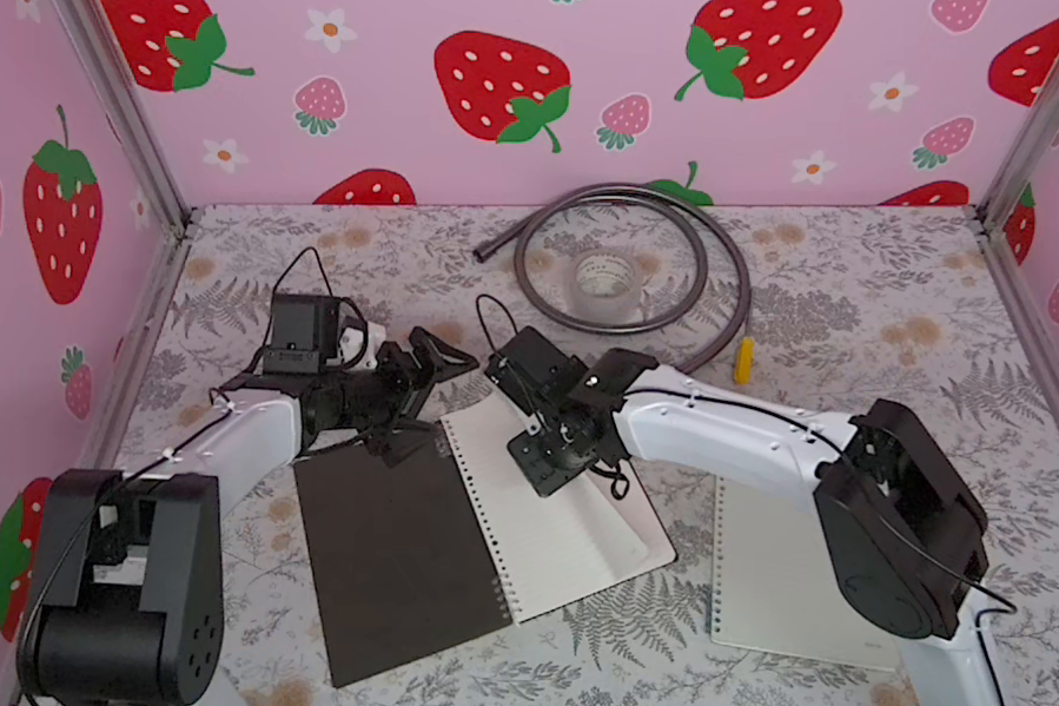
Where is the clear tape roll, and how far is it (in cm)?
(603, 282), 115.7 cm
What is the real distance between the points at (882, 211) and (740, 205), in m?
0.207
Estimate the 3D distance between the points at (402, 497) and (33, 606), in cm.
50.4
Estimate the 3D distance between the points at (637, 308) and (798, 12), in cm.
41.4
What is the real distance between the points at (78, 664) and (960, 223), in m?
1.191
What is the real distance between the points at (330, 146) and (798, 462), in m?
0.839
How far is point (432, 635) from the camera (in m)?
0.864
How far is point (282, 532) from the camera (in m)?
0.936
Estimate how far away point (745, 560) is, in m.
0.901
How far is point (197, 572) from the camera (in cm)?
47.9
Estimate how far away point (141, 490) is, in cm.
51.1
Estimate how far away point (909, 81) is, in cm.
111.6
